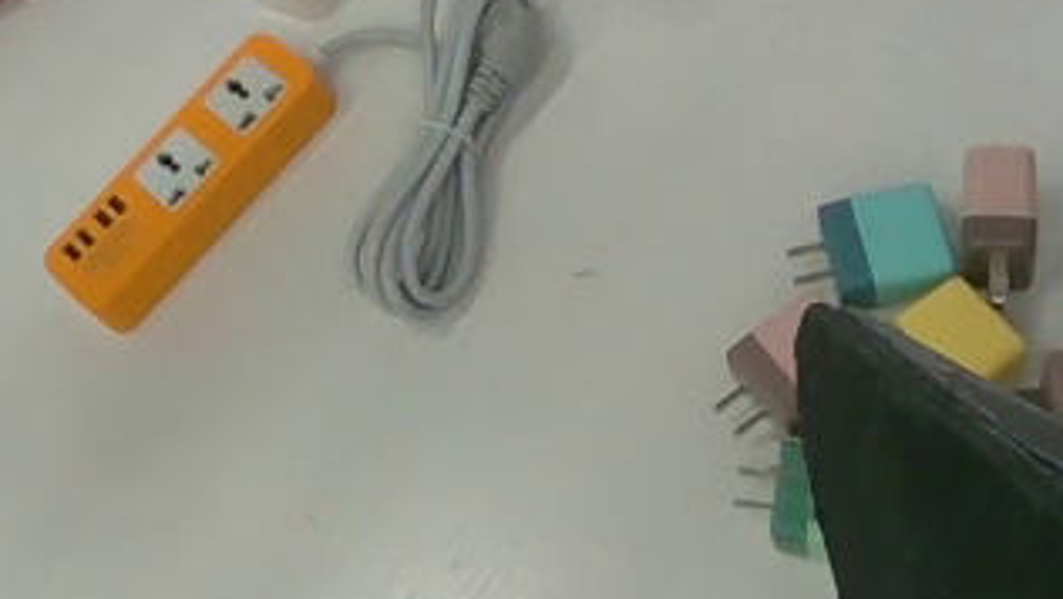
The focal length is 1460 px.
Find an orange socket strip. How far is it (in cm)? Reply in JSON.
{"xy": [139, 233], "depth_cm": 69.3}
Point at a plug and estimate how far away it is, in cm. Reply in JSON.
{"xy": [1004, 166], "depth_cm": 55.8}
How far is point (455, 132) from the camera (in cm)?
67.2
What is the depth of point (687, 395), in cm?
60.0
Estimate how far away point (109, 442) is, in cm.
68.2
